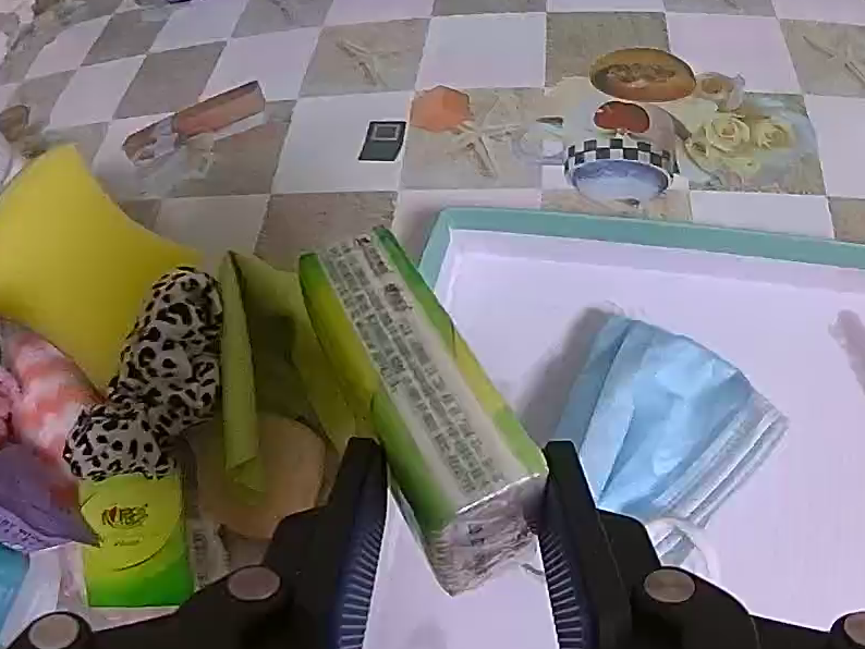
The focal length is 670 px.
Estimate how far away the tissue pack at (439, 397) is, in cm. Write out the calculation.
Real size ≈ 2.1 cm
Endpoints: (374, 429), (485, 375)
Apparent size = √((485 - 374)² + (429 - 375)²) = 123 px
Depth = focal length × real size / apparent size = 670 × 2.1 / 123 = 11.4 cm
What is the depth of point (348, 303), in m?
0.123
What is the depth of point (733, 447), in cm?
20.4
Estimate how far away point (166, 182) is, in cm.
34.1
